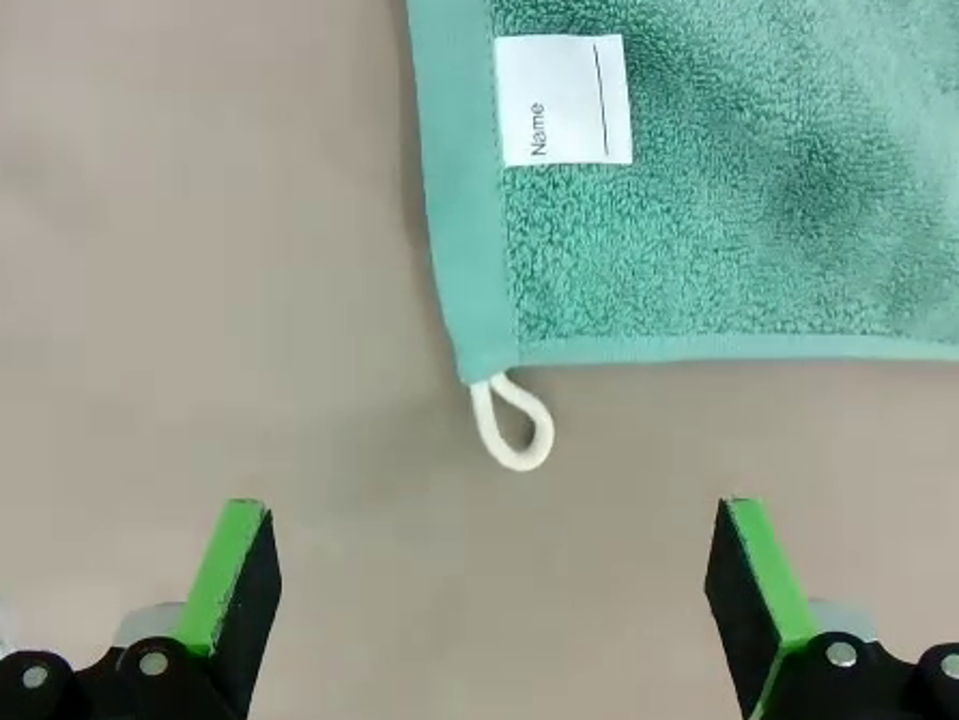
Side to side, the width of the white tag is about 3.1cm.
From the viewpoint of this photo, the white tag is 17.8cm away.
